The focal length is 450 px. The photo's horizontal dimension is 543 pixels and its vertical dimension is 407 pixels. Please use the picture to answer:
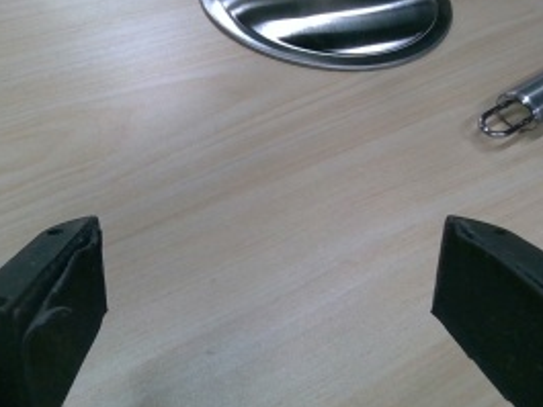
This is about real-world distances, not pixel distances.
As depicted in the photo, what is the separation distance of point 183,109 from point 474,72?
0.153 metres

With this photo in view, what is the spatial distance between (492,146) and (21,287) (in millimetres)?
208

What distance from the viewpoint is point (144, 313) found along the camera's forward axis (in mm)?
148

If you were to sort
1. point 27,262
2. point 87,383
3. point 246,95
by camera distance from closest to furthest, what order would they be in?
point 27,262 → point 87,383 → point 246,95

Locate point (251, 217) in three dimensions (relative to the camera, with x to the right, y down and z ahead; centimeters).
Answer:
(-0.8, 0.6, 17.5)

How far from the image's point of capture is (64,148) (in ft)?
0.604

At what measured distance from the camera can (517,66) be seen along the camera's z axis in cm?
25.1

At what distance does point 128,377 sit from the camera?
136 millimetres

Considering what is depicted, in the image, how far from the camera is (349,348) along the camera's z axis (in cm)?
15.1

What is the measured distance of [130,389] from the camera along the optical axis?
0.134 m

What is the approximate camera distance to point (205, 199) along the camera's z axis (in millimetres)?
178

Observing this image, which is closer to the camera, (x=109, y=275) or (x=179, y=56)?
(x=109, y=275)

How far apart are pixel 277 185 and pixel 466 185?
81 millimetres

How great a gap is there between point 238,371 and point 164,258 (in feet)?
0.158

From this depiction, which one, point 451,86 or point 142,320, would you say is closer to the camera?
point 142,320

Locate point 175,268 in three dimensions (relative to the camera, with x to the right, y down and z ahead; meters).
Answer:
(-0.035, 0.024, 0.159)

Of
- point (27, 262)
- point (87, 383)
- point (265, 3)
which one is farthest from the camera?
point (265, 3)

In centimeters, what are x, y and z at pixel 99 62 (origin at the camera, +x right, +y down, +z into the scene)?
(-8.7, -7.1, 21.8)

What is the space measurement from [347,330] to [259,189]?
0.215ft

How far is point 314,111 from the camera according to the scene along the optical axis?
0.702 feet

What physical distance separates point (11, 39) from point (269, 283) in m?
0.186

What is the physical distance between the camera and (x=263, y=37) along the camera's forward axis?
9.24 inches

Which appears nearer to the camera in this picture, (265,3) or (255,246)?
(255,246)
